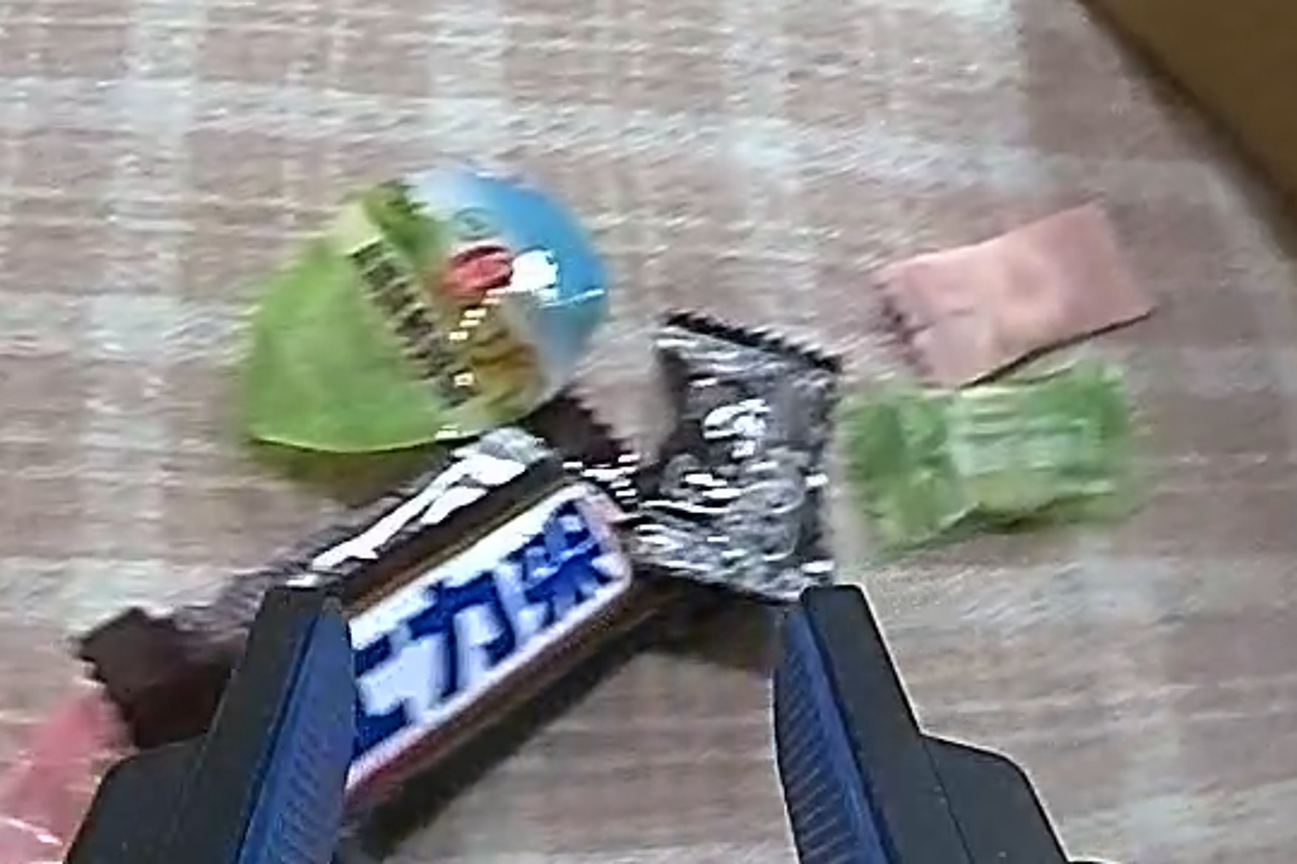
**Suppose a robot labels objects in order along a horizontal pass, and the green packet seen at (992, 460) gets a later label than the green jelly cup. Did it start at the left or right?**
left

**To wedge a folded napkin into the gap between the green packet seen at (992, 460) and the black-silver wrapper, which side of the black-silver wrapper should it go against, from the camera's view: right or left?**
right

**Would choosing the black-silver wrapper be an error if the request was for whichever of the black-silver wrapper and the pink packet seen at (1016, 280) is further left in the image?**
no

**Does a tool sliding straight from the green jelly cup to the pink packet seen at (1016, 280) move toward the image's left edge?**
no

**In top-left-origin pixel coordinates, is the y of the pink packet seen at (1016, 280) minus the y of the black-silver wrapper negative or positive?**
negative

